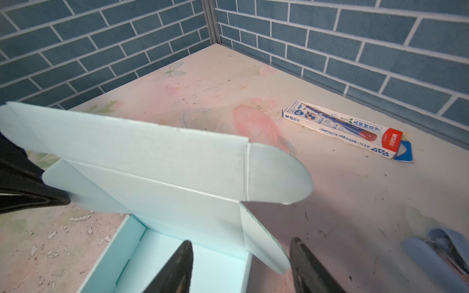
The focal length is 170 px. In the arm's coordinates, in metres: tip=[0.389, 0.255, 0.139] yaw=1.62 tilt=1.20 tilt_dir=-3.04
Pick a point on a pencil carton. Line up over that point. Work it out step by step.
Pencil carton: pixel (340, 127)
Spot straight below the gripper: (250, 279)
Error right in the image: about 0.168 m
Error up in the image: about 0.195 m
Image right, in the arm's axes = (cos(yaw), sin(yaw)) = (cos(1.62), sin(1.62)) = (-0.049, 0.999)
Image up, in the arm's axes = (-sin(yaw), cos(yaw)) = (-0.999, -0.049)
Move = error right * image right + error up * image up = 0.168 * (-0.049, 0.999) + 0.195 * (-0.999, -0.049) = (-0.203, 0.158) m
Goal = tip + move = (0.389, 0.255) + (-0.203, 0.158) = (0.186, 0.413) m
Distance to move = sqrt((-0.203)^2 + 0.158^2) = 0.257 m
Lined up before moving (within 0.02 m)? 0.257 >= 0.02, so no
